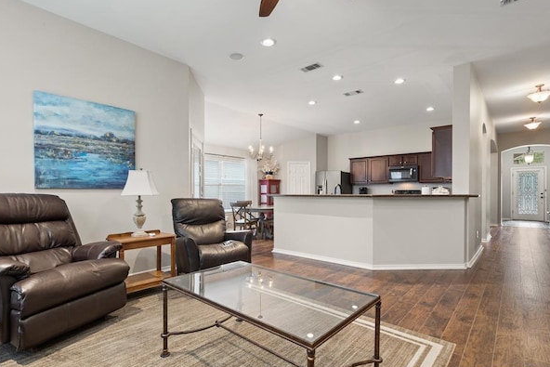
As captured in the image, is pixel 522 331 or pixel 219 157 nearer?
pixel 522 331

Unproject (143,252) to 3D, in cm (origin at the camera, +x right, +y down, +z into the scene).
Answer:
(-162, 85, 360)

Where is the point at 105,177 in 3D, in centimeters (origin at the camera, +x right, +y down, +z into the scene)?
(-187, -6, 324)

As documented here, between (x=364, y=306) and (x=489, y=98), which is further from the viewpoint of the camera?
(x=489, y=98)

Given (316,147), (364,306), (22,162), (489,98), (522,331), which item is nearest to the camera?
(364,306)

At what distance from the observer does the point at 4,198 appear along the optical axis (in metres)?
2.35

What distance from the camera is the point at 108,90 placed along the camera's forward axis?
330cm

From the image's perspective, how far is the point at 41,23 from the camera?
2.84 metres

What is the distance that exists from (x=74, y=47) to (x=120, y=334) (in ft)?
9.28

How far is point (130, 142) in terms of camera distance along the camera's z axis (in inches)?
136

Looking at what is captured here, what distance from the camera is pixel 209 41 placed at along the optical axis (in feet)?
11.4

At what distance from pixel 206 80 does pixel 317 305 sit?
3934 millimetres

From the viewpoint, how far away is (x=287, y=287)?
211 cm

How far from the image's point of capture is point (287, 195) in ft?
16.9

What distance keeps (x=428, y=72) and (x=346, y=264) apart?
306 cm

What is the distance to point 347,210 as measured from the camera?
14.3ft

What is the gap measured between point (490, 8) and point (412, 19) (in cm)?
68

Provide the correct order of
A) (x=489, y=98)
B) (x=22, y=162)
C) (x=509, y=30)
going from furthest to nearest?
(x=489, y=98)
(x=509, y=30)
(x=22, y=162)

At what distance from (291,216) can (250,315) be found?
11.7 ft

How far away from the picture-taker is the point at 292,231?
503 cm

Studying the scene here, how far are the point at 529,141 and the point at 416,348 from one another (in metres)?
9.44

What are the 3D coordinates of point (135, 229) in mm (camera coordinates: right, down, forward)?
(-1697, 565, 3554)

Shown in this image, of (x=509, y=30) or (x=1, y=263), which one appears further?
(x=509, y=30)
